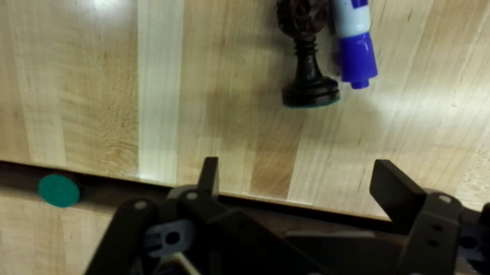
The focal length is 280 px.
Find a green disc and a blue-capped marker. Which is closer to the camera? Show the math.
Green disc: at (59, 190), depth ≈ 19.8 cm
Blue-capped marker: at (358, 57), depth ≈ 14.3 cm
Compare the depths: 14.3 < 19.8
Answer: blue-capped marker
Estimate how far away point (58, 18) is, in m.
0.16
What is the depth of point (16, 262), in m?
0.23
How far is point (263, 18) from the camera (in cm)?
15.4
